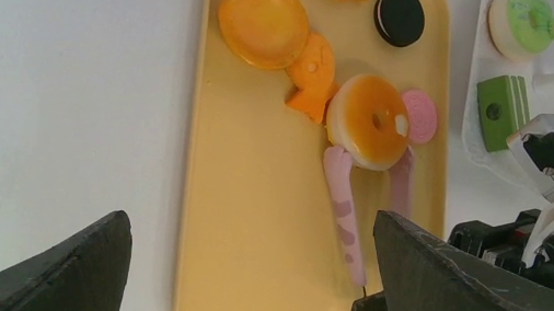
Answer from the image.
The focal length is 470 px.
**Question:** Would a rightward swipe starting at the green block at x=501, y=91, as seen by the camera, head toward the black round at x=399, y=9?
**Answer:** no

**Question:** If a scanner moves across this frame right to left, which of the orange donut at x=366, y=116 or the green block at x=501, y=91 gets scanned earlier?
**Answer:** the green block

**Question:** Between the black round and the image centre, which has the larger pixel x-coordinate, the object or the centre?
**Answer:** the object

